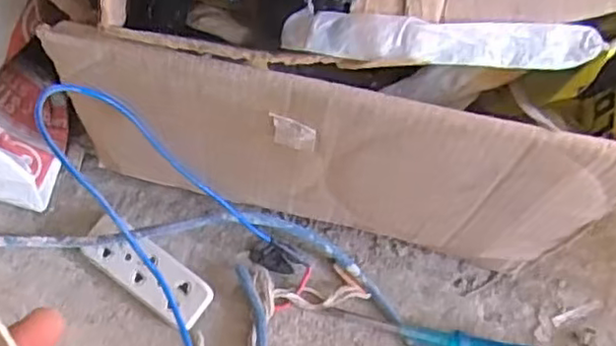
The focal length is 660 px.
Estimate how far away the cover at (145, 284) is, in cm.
52.5
